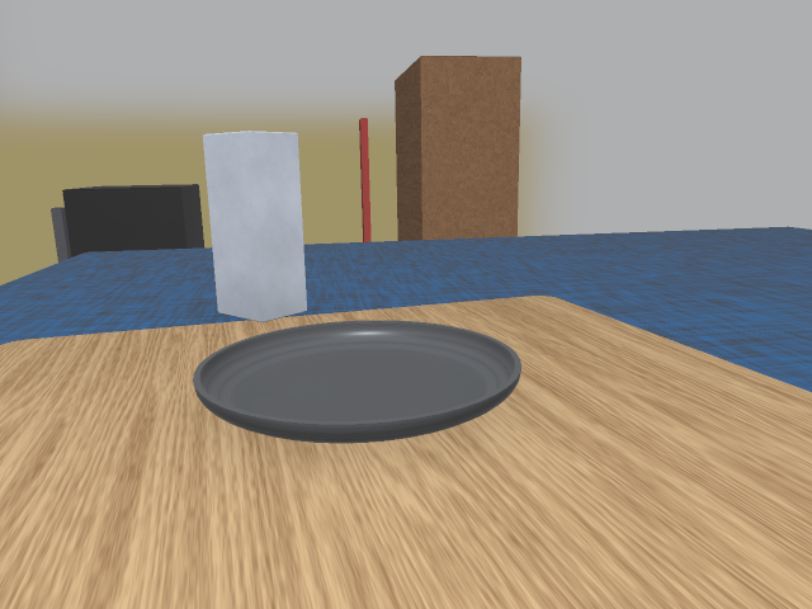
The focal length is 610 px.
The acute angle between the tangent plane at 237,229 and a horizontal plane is 90°.
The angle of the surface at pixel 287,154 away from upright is 0°.
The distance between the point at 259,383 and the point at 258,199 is 171 millimetres.
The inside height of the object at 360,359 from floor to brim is 15 millimetres.
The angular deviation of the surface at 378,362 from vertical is 90°.
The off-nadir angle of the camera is 77°.
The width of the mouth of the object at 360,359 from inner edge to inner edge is 159 millimetres.
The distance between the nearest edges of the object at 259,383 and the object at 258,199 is 86 millimetres.
